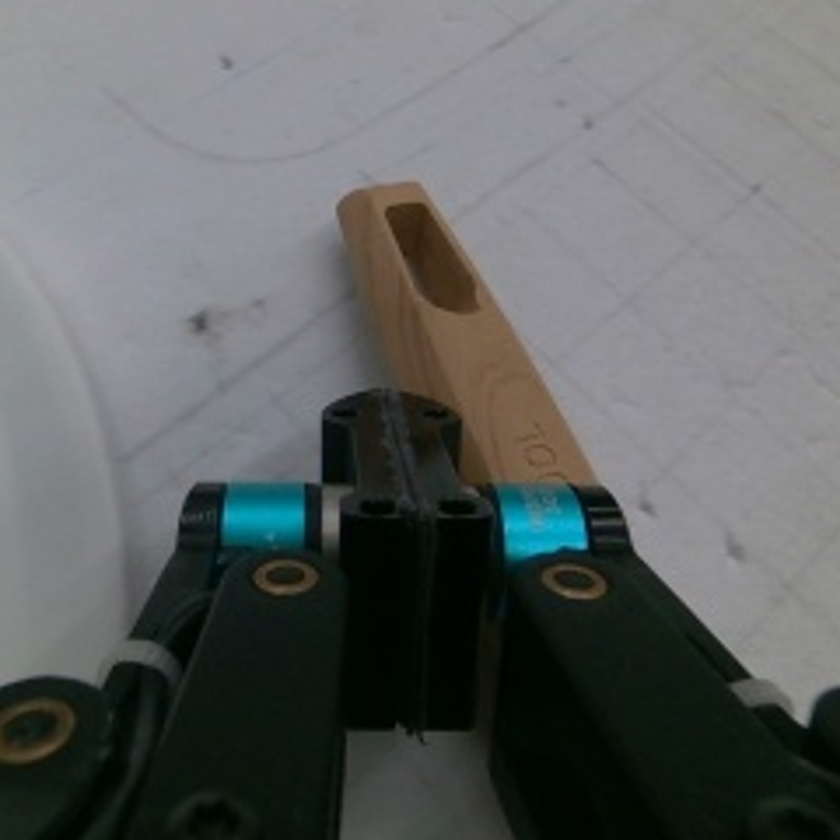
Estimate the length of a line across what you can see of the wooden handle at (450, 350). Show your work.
Physical size: about 1.6 cm
Endpoints: (397, 383), (505, 318)
Size in the image = sqrt((505 - 397)^2 + (383 - 318)^2) = 126 px
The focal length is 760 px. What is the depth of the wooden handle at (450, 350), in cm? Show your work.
Depth = focal length * physical size / size in the image = 760 * 1.6 / 126 = 9.7 cm
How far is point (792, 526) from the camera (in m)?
0.116
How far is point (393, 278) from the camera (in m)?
0.101
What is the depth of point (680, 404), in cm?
12.3
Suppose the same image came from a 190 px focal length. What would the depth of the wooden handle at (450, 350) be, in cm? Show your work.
Depth = focal length * physical size / size in the image = 190 * 1.6 / 126 = 2.4 cm
